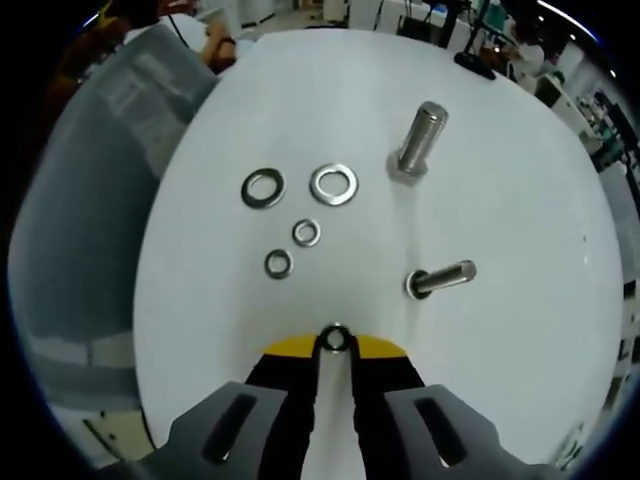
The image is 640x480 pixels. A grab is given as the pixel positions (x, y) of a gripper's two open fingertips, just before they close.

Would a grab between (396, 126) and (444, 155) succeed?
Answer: Yes

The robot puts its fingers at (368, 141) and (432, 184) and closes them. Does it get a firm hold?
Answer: No

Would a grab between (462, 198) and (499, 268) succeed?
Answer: No

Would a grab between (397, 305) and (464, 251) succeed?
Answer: Yes

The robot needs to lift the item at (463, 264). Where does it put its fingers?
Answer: [[391, 270], [474, 285]]

